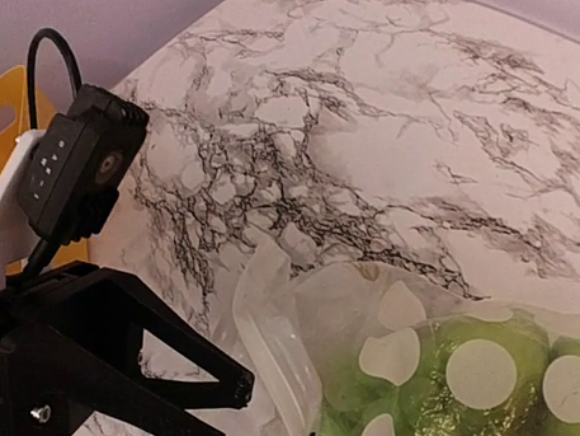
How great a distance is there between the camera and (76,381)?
0.12m

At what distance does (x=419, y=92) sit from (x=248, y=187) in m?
0.17

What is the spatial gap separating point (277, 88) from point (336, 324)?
9.95 inches

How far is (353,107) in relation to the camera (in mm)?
379

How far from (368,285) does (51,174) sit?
0.698 feet

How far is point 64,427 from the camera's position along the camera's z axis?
0.412 ft

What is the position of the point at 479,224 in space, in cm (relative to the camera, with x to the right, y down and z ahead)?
(13.1, 0.3, 28.4)

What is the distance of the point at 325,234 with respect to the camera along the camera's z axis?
1.046ft

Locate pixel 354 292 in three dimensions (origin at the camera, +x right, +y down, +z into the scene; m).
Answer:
(0.043, 0.049, 0.285)

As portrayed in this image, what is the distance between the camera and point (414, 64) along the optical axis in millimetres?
386

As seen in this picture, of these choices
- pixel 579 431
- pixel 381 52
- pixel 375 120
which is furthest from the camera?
pixel 381 52

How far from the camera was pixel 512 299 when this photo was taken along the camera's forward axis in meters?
0.25

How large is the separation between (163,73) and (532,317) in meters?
0.48

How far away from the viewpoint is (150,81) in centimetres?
51.4

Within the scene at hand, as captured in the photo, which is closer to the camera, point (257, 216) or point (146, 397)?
point (146, 397)

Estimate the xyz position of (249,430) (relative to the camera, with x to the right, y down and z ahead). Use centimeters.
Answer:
(-2.6, 13.6, 25.8)

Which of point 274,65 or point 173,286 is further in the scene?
point 274,65

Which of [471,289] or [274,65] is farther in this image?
[274,65]

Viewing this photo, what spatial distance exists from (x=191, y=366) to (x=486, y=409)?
7.92 inches

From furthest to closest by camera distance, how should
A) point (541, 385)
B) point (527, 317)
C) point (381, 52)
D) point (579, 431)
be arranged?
point (381, 52), point (527, 317), point (541, 385), point (579, 431)

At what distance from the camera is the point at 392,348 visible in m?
0.24

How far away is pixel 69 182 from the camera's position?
130 millimetres

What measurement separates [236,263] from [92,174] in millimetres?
200
